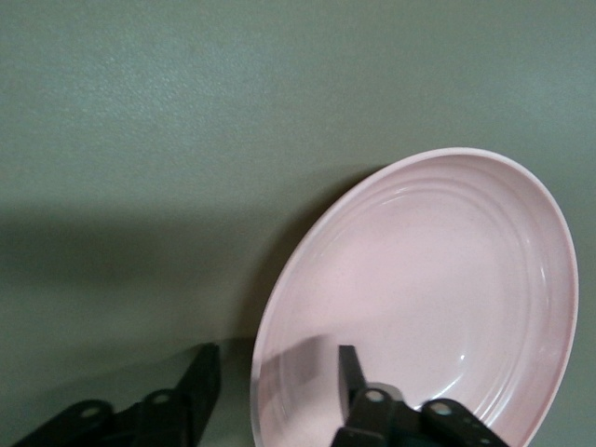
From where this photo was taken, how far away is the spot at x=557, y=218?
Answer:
Maybe 19.4 centimeters.
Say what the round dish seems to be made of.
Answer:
It seems to be made of glossy plastic or a similar smooth material.
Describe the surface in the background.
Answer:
It is a plain, smooth, grey-green surface with a slight sheen.
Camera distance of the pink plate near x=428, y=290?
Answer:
Around 19.4 centimeters.
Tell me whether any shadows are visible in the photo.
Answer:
Yes, there are dark shadows on the left side of the photo.
